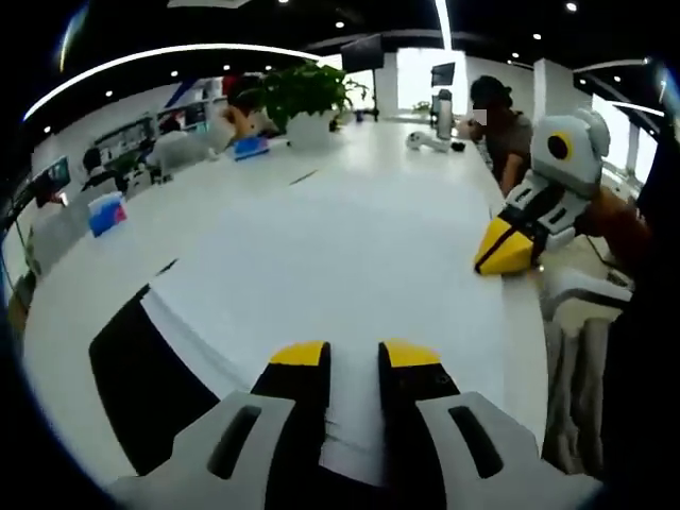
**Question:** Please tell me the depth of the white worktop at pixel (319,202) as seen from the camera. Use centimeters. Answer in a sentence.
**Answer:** The estimated depth of the white worktop at pixel (319,202) from the camera is 28.8 cm.

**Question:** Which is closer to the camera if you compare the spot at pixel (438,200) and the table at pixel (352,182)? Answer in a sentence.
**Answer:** In this photo, of the spot at pixel (438,200) and the table at pixel (352,182), the one closer to the camera is the spot at pixel (438,200).

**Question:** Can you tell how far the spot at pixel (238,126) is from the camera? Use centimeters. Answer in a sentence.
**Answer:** The spot at pixel (238,126) sits 100.1 cm from the camera.

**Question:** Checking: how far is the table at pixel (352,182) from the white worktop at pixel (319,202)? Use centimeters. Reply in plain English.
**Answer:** Straight-line distance, the table at pixel (352,182) to the white worktop at pixel (319,202): 8.6 cm.

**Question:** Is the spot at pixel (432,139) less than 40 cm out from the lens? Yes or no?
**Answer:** No.

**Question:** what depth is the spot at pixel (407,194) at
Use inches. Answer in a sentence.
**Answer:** The distance from the camera to the spot at pixel (407,194) is 11.5 in.

